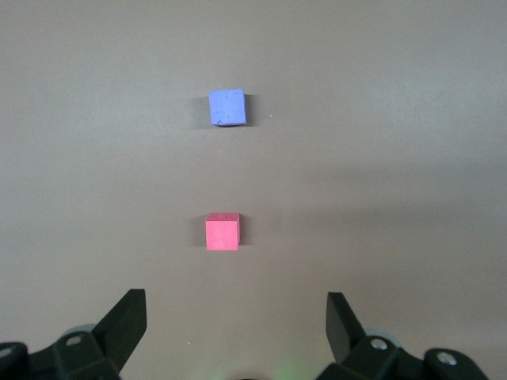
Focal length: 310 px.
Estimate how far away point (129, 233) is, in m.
0.650
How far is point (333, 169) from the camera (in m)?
0.620
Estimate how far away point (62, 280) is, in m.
0.671
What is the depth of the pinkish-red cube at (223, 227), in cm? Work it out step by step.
True size: about 7.2 cm
Opposite edges: (223, 213), (223, 249)
Size in pixels = 249 - 213 = 36 px
Distance = focal length * true size / size in pixels = 310 * 7.2 / 36 = 62.0 cm
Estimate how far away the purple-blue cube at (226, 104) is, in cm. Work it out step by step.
True size: about 6.2 cm
Opposite edges: (226, 89), (228, 125)
Size in pixels = sqrt((228 - 226)^2 + (125 - 89)^2) = 36 px
Distance = focal length * true size / size in pixels = 310 * 6.2 / 36 = 53.4 cm
